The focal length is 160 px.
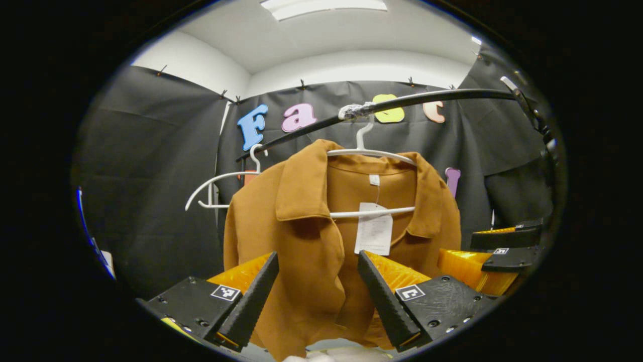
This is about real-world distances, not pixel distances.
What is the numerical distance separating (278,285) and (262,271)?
3.22 inches

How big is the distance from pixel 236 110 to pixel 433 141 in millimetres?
1286

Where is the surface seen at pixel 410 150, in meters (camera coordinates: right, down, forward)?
(0.423, -0.177, 0.654)

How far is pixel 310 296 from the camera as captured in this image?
16.4cm

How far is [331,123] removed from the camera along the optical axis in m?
0.25

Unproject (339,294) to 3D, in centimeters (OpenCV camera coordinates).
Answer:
(2.7, 16.9, 16.7)

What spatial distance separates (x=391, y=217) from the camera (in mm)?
207

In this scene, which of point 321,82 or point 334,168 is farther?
point 321,82

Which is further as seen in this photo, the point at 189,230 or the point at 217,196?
the point at 217,196

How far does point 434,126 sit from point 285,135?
2.476ft

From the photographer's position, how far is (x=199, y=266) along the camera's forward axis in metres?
0.62

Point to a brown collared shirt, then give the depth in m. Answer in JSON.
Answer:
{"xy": [311, 241], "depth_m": 0.178}

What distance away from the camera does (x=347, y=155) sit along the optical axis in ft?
0.74

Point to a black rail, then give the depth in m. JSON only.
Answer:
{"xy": [432, 98], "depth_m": 0.142}

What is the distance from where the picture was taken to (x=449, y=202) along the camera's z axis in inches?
7.53

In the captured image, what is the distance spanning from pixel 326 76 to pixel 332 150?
1495mm

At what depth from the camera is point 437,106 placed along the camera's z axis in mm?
612

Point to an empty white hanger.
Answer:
(229, 175)

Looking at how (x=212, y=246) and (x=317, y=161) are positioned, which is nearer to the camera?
(x=317, y=161)

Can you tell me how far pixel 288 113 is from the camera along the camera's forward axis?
88.8cm
